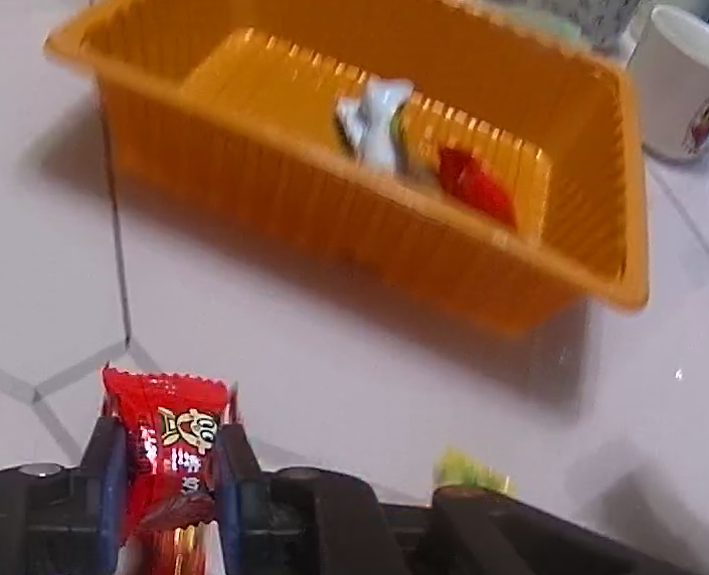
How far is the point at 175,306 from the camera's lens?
30.6 centimetres

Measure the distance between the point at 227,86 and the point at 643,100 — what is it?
0.294m

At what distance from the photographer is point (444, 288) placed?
1.105ft

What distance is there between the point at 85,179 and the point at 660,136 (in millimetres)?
390

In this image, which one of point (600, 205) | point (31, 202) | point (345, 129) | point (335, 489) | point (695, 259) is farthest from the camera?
point (695, 259)

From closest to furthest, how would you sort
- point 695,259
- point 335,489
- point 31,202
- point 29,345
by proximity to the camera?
point 335,489, point 29,345, point 31,202, point 695,259

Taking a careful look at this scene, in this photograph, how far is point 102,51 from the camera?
317 millimetres

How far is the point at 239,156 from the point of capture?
312mm

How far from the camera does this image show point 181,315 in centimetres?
30.3

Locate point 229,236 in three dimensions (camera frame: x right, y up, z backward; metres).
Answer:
(-0.057, 0.023, -0.340)

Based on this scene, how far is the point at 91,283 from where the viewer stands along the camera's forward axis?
0.299 m

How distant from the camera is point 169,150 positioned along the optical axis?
1.073ft

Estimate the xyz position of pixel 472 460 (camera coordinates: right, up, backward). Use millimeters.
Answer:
(50, -70, -300)

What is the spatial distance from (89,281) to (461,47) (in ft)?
0.888

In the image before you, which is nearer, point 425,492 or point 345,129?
point 425,492

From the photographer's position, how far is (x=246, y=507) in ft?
0.342

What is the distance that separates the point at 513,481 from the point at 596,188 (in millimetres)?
162

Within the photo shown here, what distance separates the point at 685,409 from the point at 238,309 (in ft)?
0.761

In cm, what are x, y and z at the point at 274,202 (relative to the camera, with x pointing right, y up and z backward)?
(-3.5, 3.8, -33.1)

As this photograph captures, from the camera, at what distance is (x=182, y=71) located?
402mm

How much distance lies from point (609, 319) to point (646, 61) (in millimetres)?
212

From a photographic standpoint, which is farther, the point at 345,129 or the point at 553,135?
the point at 553,135

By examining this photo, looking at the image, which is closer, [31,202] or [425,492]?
[425,492]
